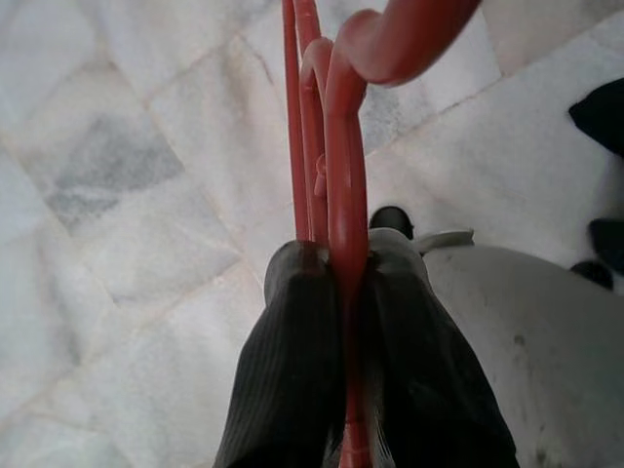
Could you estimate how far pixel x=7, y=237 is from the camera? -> It's roughly 71 cm from the lens.
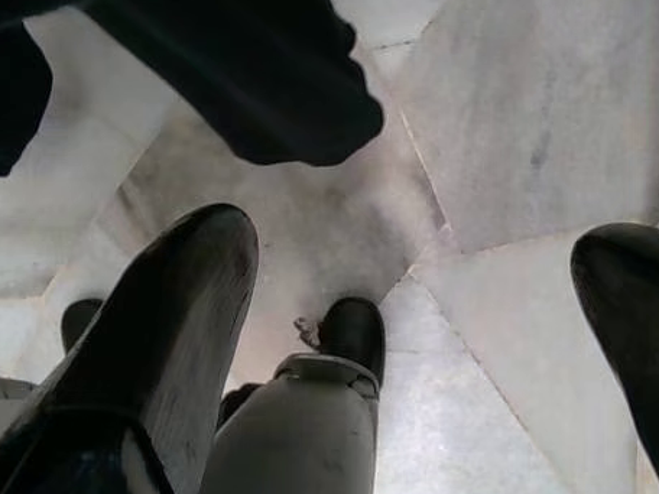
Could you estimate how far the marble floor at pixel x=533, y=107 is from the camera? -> It's roughly 61 cm from the lens.
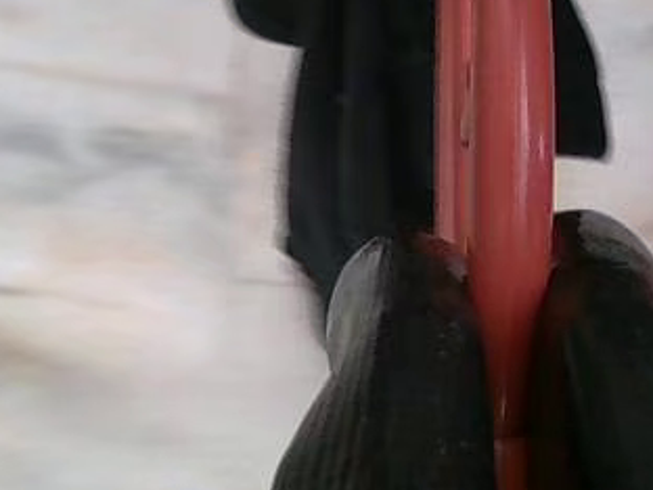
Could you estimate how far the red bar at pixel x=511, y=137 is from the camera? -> It's roughly 8 cm from the lens.
